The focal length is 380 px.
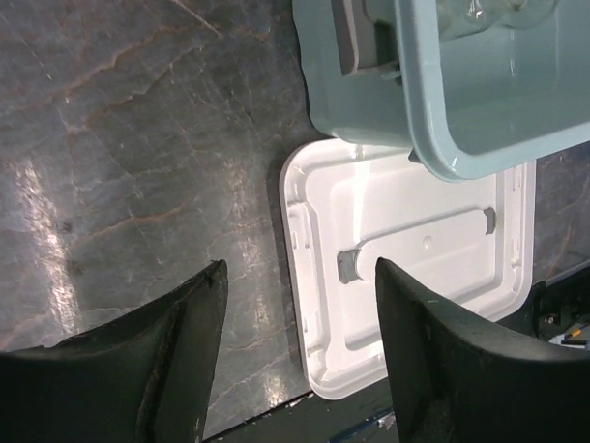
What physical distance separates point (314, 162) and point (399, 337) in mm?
198

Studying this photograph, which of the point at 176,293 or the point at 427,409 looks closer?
the point at 427,409

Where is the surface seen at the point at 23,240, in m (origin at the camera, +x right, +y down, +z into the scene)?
(-0.157, 0.011, 0.222)

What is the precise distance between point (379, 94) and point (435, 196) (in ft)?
0.66

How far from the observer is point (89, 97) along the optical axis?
22.4 cm

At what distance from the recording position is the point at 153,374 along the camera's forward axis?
74mm

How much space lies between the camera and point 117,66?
0.23m

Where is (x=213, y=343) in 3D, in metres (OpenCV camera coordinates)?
(-0.026, 0.039, 0.122)

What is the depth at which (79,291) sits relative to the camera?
0.786 ft

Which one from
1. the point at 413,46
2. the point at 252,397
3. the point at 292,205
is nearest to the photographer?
the point at 413,46

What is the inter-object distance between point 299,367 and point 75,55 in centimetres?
27.7

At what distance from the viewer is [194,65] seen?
246 millimetres

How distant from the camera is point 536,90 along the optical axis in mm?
351

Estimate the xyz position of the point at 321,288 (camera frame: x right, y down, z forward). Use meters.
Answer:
(0.022, 0.056, 0.315)

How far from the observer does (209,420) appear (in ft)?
0.97

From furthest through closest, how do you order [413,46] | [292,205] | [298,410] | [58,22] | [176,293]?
1. [298,410]
2. [292,205]
3. [58,22]
4. [413,46]
5. [176,293]

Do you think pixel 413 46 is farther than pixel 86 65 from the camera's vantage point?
No

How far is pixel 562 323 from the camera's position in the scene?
475 millimetres

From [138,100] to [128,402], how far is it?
0.21 meters

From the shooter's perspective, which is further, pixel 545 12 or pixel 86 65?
pixel 545 12

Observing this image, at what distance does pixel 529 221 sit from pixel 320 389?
29.2cm

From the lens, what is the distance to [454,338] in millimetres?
73

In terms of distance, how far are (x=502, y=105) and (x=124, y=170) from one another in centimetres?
29.7
